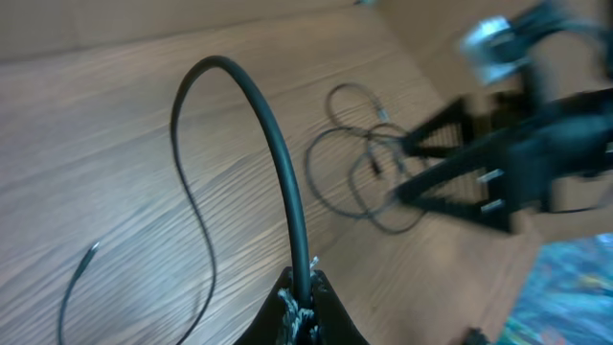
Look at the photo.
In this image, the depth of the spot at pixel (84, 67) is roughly 45 cm.
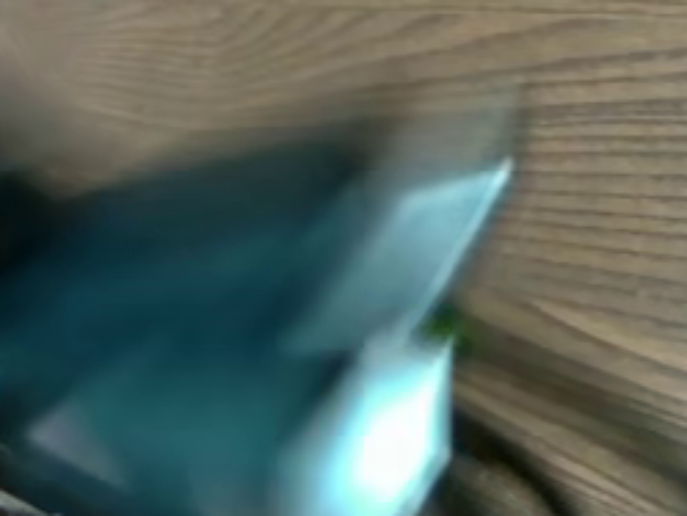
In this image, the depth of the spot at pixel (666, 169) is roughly 32 cm.
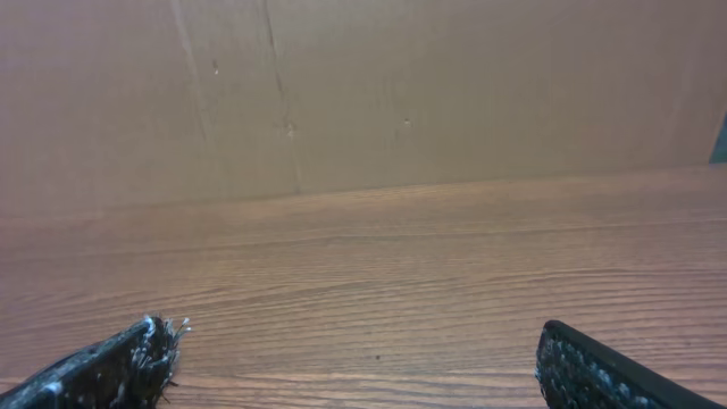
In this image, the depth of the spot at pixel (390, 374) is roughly 30 cm.
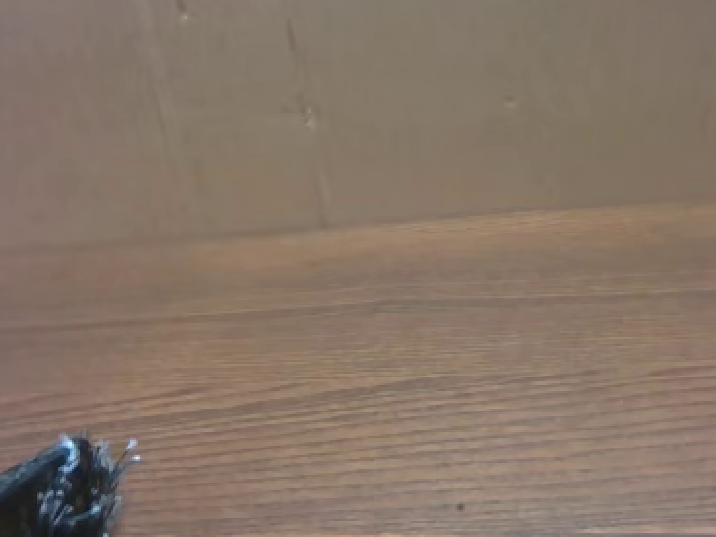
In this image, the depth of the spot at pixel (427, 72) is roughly 57 cm.
